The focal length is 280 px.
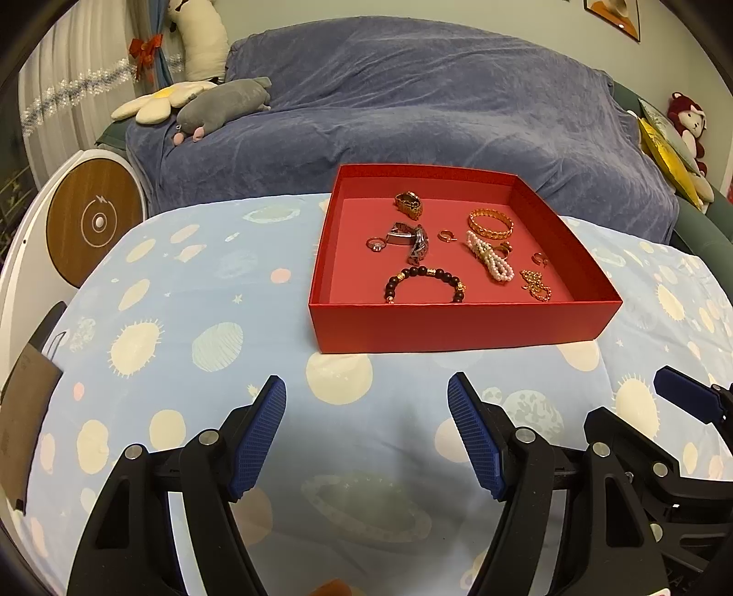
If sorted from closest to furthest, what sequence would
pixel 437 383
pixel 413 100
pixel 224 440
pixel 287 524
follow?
pixel 224 440
pixel 287 524
pixel 437 383
pixel 413 100

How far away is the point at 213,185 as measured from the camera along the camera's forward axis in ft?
2.583

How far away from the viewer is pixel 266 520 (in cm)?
12.0

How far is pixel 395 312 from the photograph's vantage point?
0.539ft

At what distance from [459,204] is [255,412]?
34.9 cm

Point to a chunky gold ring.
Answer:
[409,203]

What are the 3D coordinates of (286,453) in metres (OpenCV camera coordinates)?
(-0.049, 0.087, 0.150)

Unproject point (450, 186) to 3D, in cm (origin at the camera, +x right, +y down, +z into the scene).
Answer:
(10.7, -16.0, 33.8)

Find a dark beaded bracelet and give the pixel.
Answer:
[424,282]

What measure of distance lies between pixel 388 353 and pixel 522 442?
13.4 cm

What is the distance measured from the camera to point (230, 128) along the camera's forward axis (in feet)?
2.504

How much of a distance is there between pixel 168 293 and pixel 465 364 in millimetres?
288

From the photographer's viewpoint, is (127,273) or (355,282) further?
(127,273)

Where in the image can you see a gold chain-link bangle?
(490, 223)

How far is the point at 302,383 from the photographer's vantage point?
0.183 meters

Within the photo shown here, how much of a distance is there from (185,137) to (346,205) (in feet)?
3.144

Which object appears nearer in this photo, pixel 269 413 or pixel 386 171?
pixel 269 413

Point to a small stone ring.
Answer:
(376, 244)

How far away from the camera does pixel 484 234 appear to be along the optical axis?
0.294 metres

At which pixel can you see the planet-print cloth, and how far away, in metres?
(193, 294), 0.243 metres

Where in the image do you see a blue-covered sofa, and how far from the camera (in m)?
(412, 92), 0.860 m

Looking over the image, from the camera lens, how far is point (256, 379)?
18.4 centimetres

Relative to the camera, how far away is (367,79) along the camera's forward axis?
86.9 centimetres
